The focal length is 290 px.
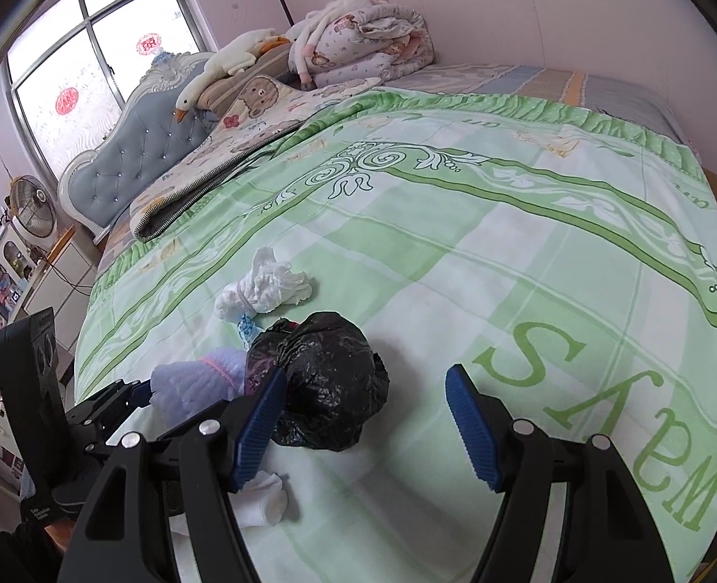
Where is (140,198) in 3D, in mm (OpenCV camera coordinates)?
(-956, -406, 953)

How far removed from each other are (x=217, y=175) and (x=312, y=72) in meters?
0.97

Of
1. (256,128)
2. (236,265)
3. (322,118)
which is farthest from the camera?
(256,128)

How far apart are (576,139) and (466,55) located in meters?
1.27

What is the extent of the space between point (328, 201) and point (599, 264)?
0.969 ft

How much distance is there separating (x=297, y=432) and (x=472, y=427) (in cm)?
8.0

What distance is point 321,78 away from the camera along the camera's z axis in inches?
45.21

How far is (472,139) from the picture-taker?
360 millimetres

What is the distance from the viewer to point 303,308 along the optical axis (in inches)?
9.05

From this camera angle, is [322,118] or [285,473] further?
[322,118]

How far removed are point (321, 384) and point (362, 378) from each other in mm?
17

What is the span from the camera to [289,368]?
127 mm

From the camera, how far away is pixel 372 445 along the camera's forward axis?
0.14 metres

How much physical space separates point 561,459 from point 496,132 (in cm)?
44.9

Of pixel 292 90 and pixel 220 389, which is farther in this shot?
pixel 292 90

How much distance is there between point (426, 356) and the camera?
0.549ft

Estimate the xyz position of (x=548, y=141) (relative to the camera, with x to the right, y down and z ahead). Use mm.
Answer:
(269, -217, 309)

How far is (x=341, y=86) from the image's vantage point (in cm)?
86.6

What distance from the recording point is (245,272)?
297 millimetres

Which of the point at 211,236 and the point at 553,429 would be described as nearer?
the point at 553,429

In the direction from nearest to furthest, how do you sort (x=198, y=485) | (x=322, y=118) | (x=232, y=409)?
1. (x=198, y=485)
2. (x=232, y=409)
3. (x=322, y=118)

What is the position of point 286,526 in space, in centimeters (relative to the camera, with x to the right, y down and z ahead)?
(-4.1, 12.8, 11.7)

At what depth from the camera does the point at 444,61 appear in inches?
45.46
